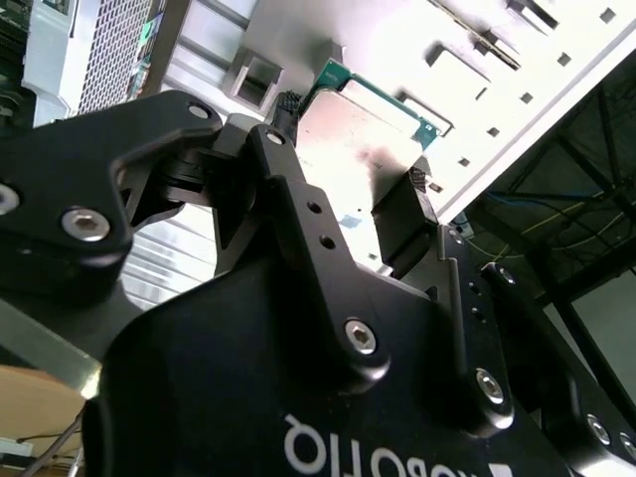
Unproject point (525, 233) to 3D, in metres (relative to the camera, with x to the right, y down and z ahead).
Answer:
(0.823, -0.016, 1.540)

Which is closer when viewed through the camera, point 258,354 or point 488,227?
point 258,354

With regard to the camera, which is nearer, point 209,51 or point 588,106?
point 209,51

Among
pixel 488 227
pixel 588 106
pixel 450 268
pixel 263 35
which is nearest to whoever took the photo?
pixel 450 268

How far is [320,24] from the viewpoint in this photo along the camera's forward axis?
319 mm

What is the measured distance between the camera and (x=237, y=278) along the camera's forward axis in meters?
0.08

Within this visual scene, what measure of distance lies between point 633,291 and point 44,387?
167.9 centimetres

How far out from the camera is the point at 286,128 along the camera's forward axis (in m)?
0.13

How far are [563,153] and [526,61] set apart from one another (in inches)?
45.86

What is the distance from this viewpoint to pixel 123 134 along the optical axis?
0.09m

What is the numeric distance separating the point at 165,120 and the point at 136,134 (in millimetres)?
11

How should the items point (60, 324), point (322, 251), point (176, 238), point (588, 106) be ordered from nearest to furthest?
point (60, 324) → point (322, 251) → point (176, 238) → point (588, 106)

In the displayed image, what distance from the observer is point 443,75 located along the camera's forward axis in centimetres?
33.5

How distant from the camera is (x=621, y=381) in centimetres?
114.6

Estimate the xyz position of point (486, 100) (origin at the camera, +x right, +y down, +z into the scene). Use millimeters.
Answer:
(159, -127, 364)

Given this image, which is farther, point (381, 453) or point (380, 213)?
point (380, 213)

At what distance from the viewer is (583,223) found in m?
1.50

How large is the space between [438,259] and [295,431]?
0.07 metres

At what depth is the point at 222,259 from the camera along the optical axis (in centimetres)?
11.3

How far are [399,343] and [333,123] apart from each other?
0.280 feet

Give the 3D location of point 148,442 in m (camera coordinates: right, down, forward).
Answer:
(-0.021, 0.026, 0.049)

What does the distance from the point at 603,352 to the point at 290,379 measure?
1.48 m

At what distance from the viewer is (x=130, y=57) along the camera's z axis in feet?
0.91
